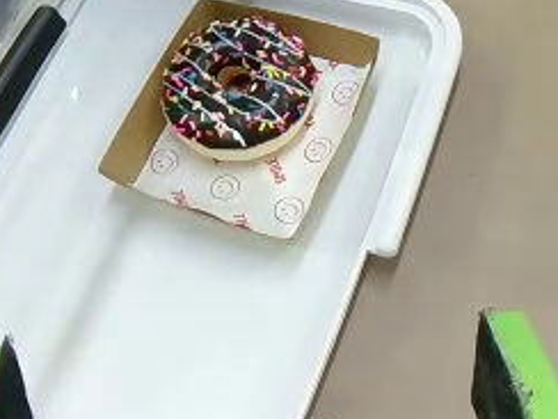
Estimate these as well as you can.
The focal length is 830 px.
Would you mind estimating how wide the chocolate donut located at (x=243, y=76) is? Round it. -> 9 cm
